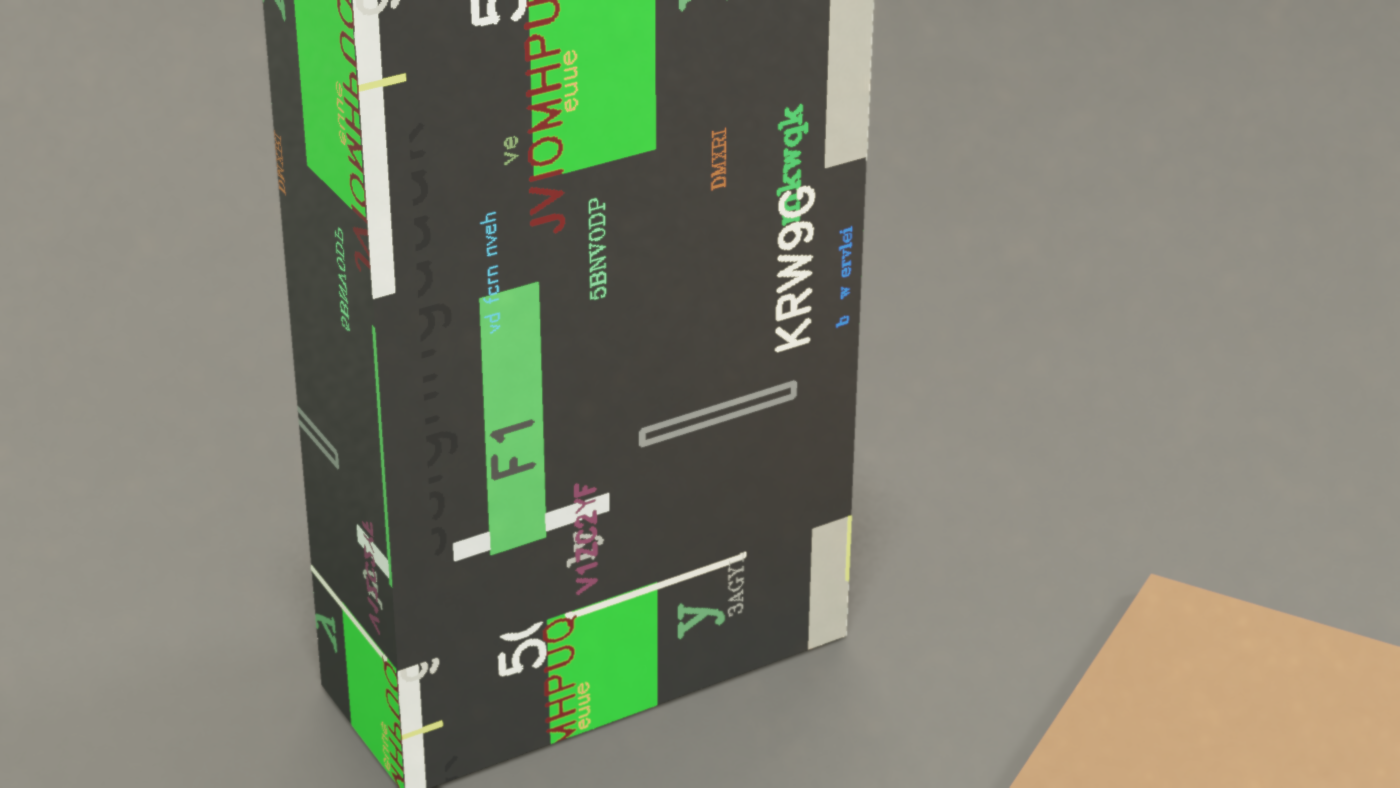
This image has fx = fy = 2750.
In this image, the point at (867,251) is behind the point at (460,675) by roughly 178 mm.
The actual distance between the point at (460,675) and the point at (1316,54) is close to 374 mm.
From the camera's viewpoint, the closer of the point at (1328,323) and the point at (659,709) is the point at (659,709).
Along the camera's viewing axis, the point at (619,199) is 452 mm out.
